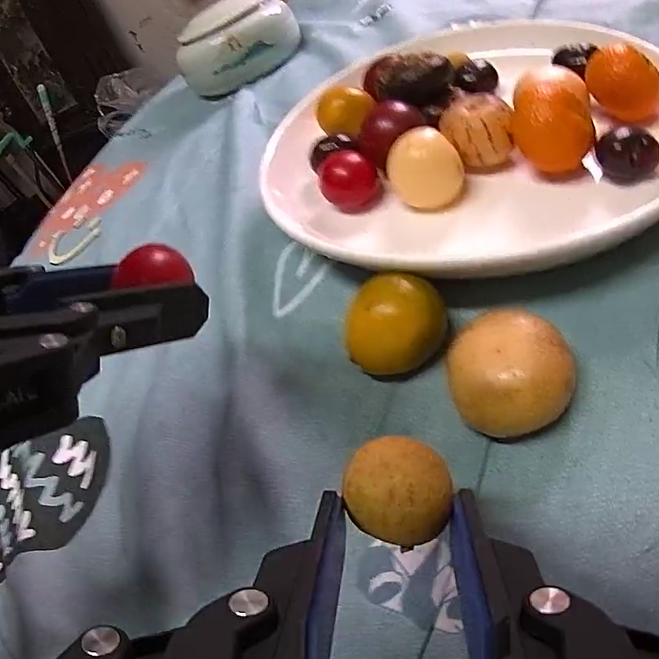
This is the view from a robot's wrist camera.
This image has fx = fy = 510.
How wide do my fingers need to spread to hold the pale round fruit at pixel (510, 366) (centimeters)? 4.4
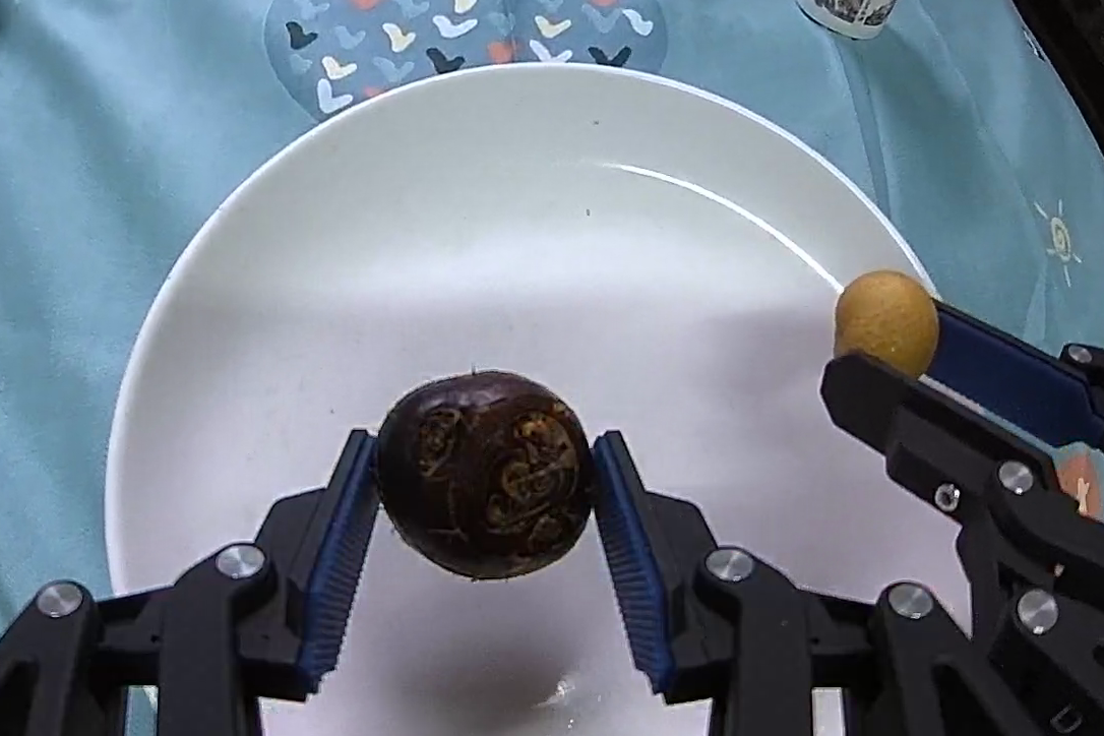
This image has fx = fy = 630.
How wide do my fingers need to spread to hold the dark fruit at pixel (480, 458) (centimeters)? 4.0
